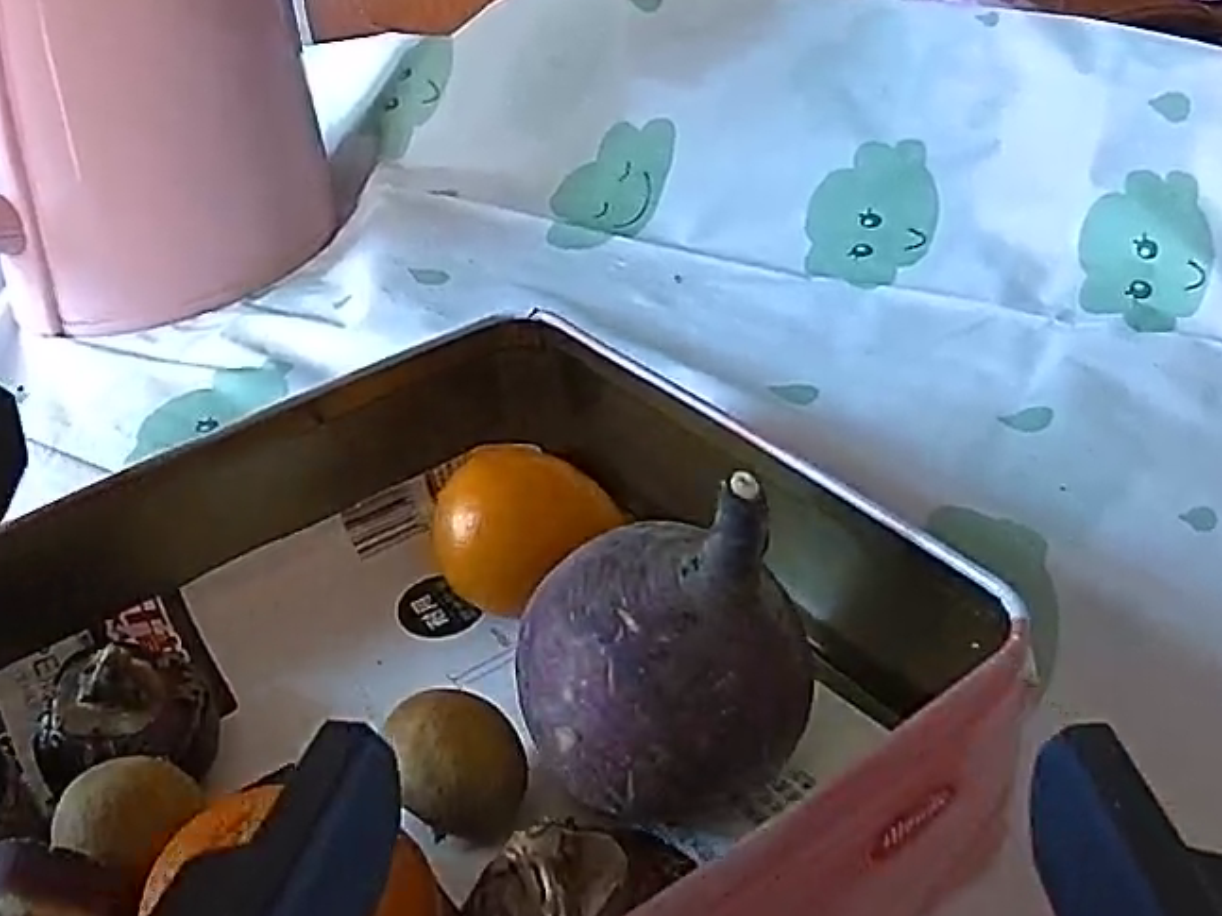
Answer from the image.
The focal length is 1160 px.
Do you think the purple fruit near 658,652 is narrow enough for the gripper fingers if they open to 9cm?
yes
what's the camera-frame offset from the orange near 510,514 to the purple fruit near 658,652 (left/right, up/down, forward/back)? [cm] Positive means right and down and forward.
[3, 2, -5]
